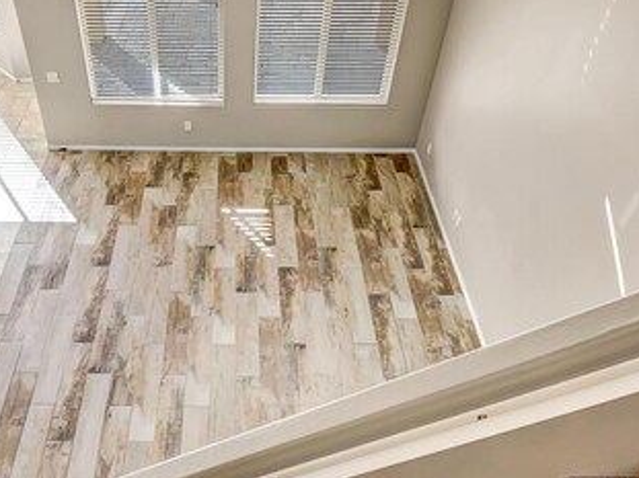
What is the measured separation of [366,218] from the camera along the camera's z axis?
6204 mm

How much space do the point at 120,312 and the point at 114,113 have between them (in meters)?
2.32

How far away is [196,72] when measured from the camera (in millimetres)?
6209

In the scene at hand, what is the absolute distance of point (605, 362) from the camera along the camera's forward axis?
59.9 inches

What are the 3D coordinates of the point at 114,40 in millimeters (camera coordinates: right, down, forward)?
(-1945, -1883, 5884)

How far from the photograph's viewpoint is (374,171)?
676 cm

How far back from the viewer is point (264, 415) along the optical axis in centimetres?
459

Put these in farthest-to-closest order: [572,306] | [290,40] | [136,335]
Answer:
[290,40]
[136,335]
[572,306]

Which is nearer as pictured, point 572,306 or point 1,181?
point 572,306

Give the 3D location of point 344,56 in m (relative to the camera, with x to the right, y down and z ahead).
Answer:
(0.20, -1.74, 6.25)

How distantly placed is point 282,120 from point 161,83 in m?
1.28

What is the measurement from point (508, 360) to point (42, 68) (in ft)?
18.9

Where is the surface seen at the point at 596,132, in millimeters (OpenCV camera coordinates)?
(1382, -547, 3564)

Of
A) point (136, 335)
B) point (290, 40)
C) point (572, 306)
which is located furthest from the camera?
point (290, 40)

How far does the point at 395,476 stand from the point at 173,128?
538 centimetres

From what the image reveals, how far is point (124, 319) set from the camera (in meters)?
5.07

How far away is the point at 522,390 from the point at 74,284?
4.48 m

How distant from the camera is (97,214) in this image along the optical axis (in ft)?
19.4

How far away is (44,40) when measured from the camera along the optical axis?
18.9 feet

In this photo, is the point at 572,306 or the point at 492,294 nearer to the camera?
the point at 572,306

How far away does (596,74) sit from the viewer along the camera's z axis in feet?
11.7

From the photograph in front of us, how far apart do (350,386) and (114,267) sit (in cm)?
224

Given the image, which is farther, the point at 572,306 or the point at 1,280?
the point at 1,280
